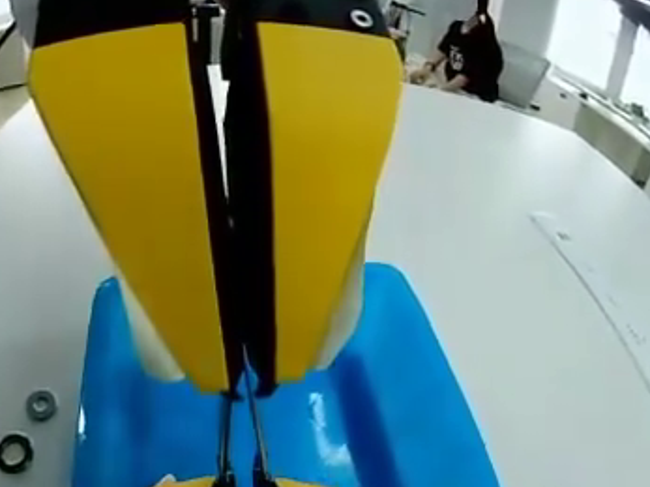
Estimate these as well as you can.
- Where along the depth axis is the spot at pixel column 122, row 334, counting from the camera?
- 12.9 cm
- Say the depth of the spot at pixel column 280, row 448.
- 14.1 cm
- Compute the norm of the vector from the spot at pixel column 2, row 229 to the spot at pixel column 280, row 454.
- 24.4 cm
- From the spot at pixel column 493, row 308, how far is the spot at pixel column 454, row 366?
- 6.6 cm
- Checking: how far is the spot at pixel column 60, row 384 from the spot at pixel column 122, row 334?
- 5.3 cm
